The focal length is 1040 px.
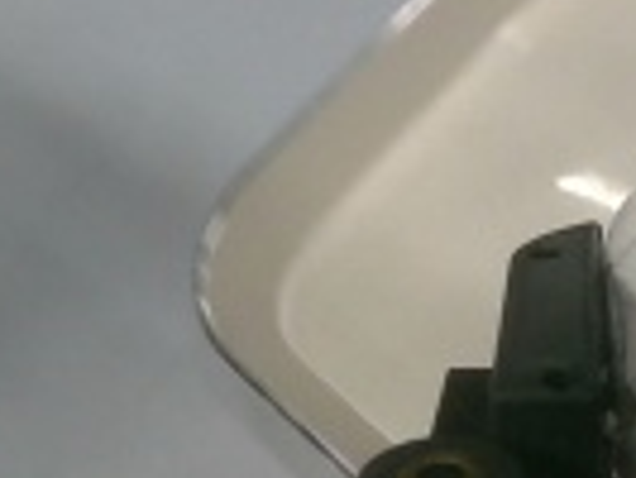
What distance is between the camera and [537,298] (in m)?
0.09

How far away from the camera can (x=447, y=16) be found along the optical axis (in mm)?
225

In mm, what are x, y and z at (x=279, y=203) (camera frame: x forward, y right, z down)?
(221, -7, -7)

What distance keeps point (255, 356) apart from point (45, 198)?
0.300 ft

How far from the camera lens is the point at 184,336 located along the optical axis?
0.23 metres

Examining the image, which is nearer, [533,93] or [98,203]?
[533,93]

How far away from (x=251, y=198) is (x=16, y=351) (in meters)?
0.07

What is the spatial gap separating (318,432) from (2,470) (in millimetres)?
81

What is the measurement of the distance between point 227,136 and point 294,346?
66 mm

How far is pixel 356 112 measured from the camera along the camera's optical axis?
0.22 meters

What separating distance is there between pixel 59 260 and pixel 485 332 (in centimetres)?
11.2

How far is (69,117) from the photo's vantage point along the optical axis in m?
0.29

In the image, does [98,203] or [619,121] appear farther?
[98,203]

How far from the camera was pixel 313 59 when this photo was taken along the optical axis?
0.850ft

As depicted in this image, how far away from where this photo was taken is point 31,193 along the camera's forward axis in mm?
279

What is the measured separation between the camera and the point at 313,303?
0.22m

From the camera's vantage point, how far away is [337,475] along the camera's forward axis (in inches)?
7.80

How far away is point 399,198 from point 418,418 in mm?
51

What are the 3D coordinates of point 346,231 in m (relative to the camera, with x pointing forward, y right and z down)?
(0.225, 0.007, -0.002)

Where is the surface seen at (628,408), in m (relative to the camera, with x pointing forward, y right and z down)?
(0.088, 0.027, 0.015)
